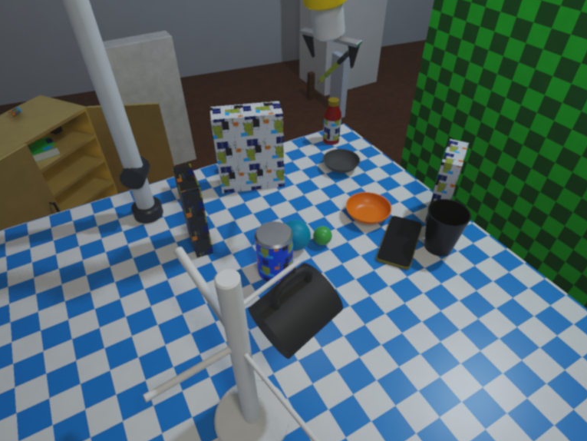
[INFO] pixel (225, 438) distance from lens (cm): 60.7
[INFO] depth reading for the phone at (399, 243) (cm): 90.4
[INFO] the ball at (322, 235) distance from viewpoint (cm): 88.3
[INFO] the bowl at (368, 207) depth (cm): 99.7
